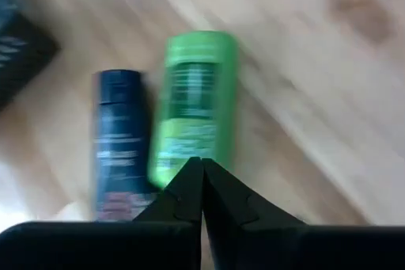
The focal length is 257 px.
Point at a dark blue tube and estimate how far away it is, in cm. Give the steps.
Position in the image: (116, 143)
Opposite edges: (93, 145), (149, 144)
Size in the image = √((149 − 93)² + (145 − 144)²) = 56 px
Actual size ≈ 3.2 cm
Depth = focal length × actual size ÷ size in the image = 257 × 3.2 ÷ 56 = 14.7 cm
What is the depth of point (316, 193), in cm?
12.4
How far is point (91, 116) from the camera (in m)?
0.17
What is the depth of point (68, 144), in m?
0.17
